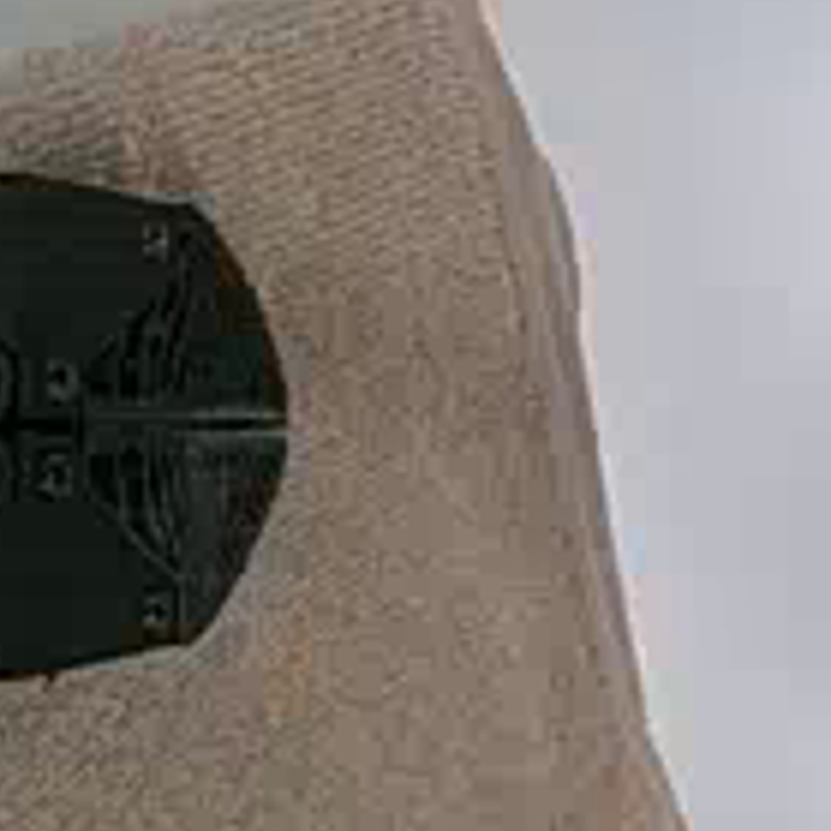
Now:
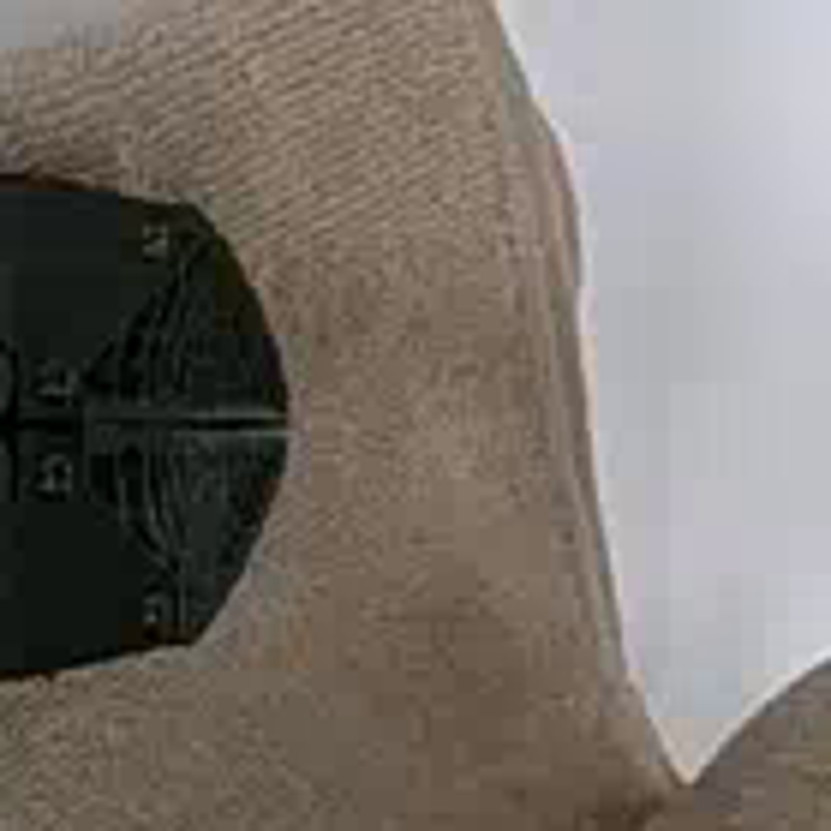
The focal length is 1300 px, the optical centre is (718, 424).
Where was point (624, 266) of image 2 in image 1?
[643, 581]
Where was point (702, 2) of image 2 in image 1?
[710, 340]
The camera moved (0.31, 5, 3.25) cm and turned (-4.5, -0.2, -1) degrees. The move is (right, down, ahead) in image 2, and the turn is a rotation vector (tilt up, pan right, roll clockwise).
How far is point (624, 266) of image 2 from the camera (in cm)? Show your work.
In image 1: (643, 581)
Lens distortion: small
With the camera's turn undone = (643, 581) rotated by (4.5, 0.2, 1) degrees = (646, 477)
Disparity in y = 477 - 266 = 211 px
Pixels from centre = 477 - 424 = 53 px
Depth = (focal length · move down - pixels from centre · move ahead) / disparity = (1300 · 5 - 53 · 3.25) / 211 = (6500 - 172.25) / 211 = 6327.75 / 211 = 30.0 cm
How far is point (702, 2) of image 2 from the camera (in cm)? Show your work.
In image 1: (710, 340)
Lens distortion: small
With the camera's turn undone = (710, 340) rotated by (4.5, 0.2, 1) degrees = (717, 237)
Disparity in y = 237 - 2 = 235 px
Pixels from centre = 237 - 424 = -187 px
Depth = (focal length · move down - pixels from centre · move ahead) / disparity = (1300 · 5 - (-187) · 3.25) / 235 = (6500 - (-607.75)) / 235 = 7107.75 / 235 = 30.2 cm
